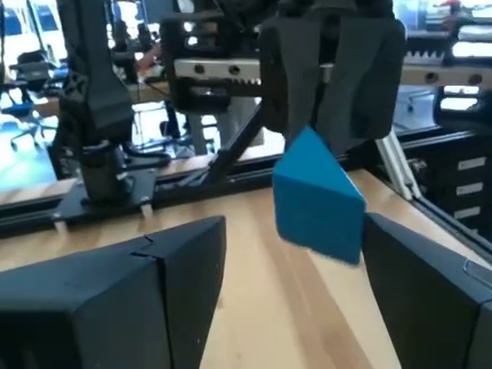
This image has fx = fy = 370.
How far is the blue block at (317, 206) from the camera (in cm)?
11.5
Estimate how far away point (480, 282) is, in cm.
6.4
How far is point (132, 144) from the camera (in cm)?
51.6
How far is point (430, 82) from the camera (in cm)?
18.7
